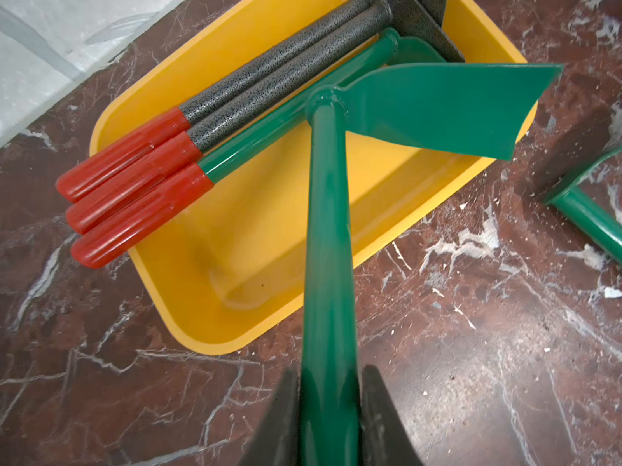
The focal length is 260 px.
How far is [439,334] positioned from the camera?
0.805 feet

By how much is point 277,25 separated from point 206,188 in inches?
7.12

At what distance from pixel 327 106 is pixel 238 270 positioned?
0.617ft

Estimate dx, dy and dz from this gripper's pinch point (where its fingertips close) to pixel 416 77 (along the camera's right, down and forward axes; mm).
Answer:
(57, -139, 60)

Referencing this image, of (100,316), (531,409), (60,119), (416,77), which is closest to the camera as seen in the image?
(416,77)

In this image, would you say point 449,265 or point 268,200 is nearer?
point 449,265

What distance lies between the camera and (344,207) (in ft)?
0.395

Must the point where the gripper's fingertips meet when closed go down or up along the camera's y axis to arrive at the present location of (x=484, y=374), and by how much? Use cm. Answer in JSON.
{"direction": "down", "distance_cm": 7.4}

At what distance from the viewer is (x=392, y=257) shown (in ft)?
0.866

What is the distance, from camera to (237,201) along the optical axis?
29.9 cm

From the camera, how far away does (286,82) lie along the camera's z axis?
247mm

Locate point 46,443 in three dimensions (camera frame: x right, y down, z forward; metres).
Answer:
(-0.283, 0.213, 0.307)

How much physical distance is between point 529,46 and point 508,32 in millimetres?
27

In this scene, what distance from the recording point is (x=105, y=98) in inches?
14.20

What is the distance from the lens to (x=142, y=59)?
0.359 m

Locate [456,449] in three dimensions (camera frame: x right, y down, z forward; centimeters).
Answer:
(13.4, 18.5, 22.9)

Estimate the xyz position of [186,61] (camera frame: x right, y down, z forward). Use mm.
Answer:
(-118, -154, 261)

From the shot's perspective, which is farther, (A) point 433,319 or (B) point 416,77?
(A) point 433,319

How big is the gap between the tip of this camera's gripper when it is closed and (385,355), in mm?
181

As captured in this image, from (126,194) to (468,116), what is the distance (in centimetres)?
25.9

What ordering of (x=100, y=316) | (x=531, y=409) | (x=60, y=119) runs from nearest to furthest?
(x=531, y=409) → (x=100, y=316) → (x=60, y=119)

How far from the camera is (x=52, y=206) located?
351mm

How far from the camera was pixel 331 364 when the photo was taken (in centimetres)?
8.5

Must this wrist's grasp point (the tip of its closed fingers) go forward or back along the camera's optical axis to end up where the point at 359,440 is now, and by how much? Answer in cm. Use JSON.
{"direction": "back", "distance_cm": 2.3}

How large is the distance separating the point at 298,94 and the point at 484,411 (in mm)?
329

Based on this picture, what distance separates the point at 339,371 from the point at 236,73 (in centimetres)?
26.1

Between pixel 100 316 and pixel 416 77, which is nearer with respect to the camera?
pixel 416 77
